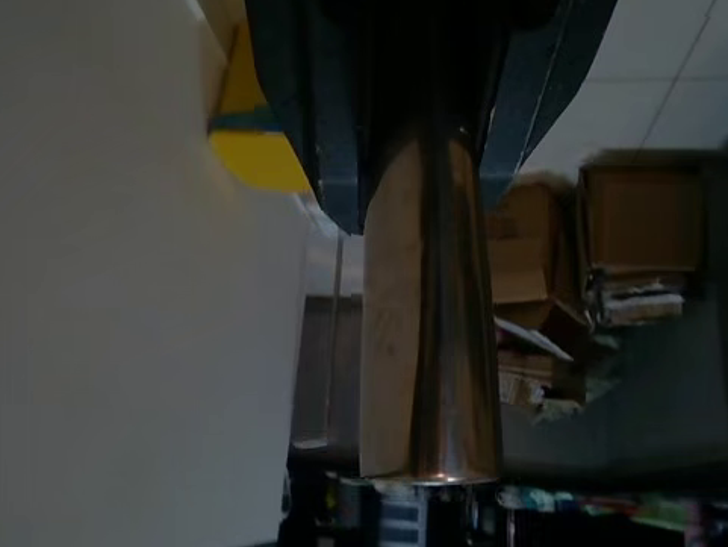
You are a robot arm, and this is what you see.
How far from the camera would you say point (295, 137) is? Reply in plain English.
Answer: I'd estimate 77 mm.
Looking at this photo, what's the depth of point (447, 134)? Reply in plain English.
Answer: 75 mm.
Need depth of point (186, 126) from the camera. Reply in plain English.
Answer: The depth is 906 mm.
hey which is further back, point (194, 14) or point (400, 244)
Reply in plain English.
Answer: It would be point (194, 14).
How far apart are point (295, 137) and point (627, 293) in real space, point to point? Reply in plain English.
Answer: About 1377 mm apart.
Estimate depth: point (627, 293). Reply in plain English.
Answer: 1320 mm or so.
